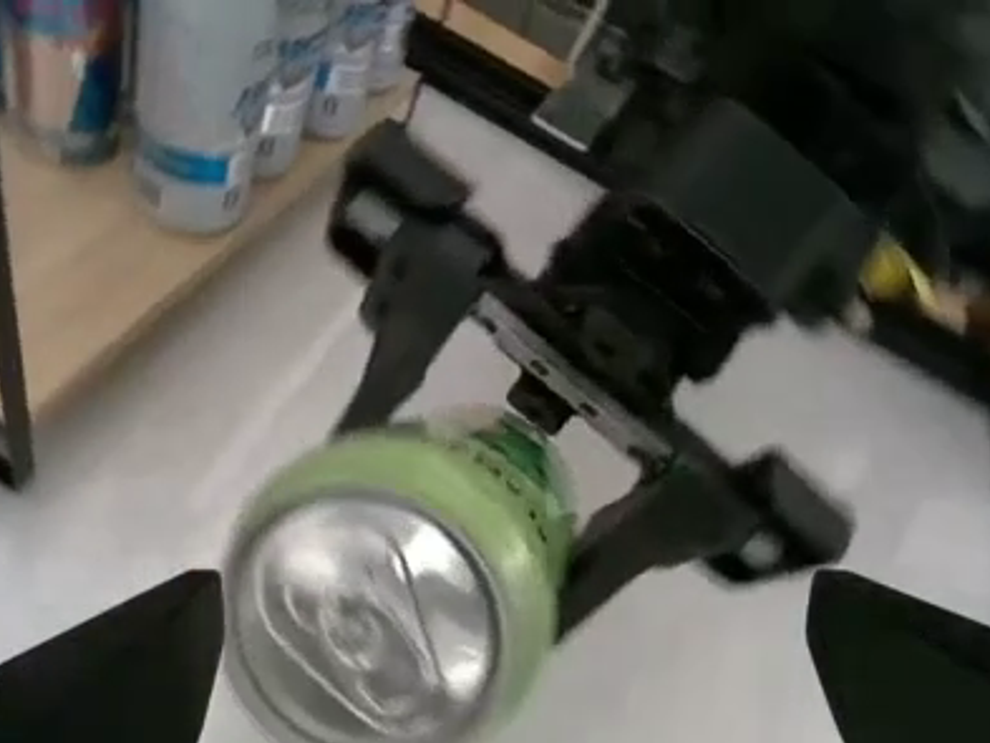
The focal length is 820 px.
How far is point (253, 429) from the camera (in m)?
0.40
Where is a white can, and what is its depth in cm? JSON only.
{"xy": [205, 36], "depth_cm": 31.7}
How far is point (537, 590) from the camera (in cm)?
14.3
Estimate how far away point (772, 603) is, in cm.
45.1
